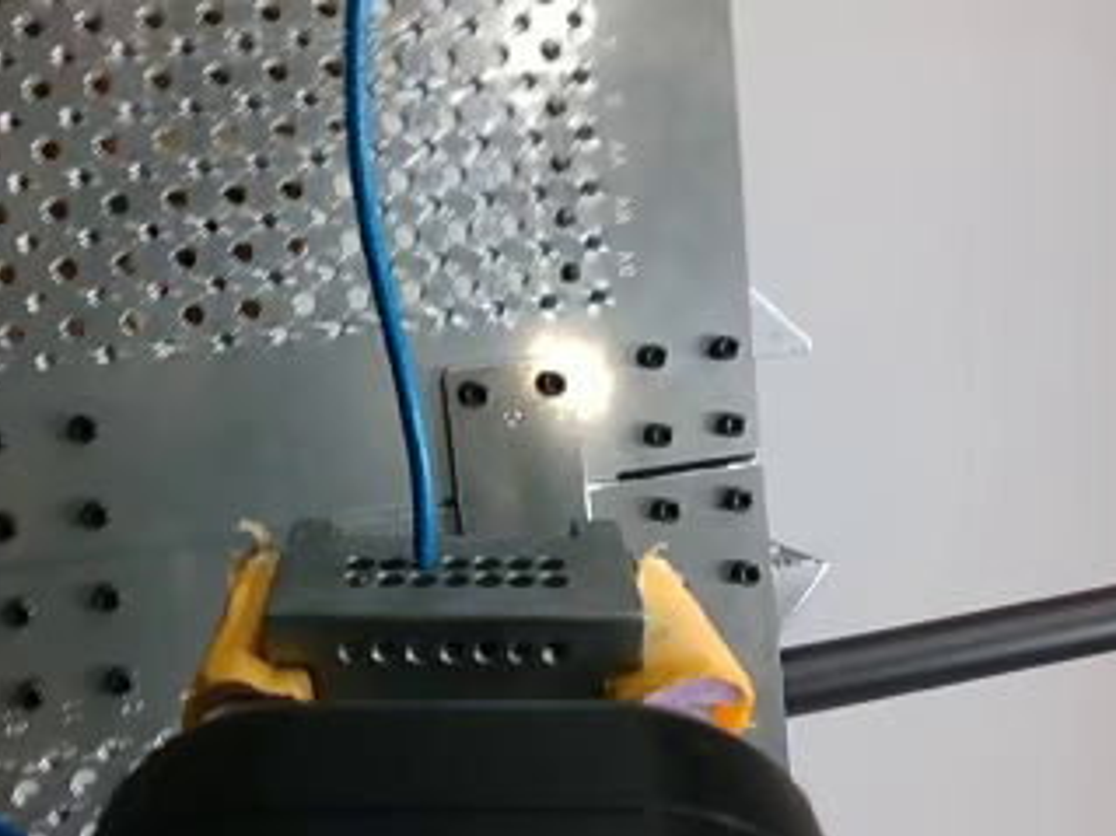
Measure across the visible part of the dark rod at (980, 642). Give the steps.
Actual size ≈ 2.8 cm
Endpoints: (975, 614), (987, 676)
Size in pixels = √((987 − 975)² + (676 − 614)²) = 63 px
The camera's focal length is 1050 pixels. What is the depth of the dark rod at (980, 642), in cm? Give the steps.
Distance from the camera = focal length × actual size / size in pixels = 1050 × 2.8 / 63 = 46.7 cm
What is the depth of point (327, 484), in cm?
38.5
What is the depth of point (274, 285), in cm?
37.6
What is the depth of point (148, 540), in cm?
37.5
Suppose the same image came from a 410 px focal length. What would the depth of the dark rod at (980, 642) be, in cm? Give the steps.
Distance from the camera = focal length × actual size / size in pixels = 410 × 2.8 / 63 = 18.2 cm
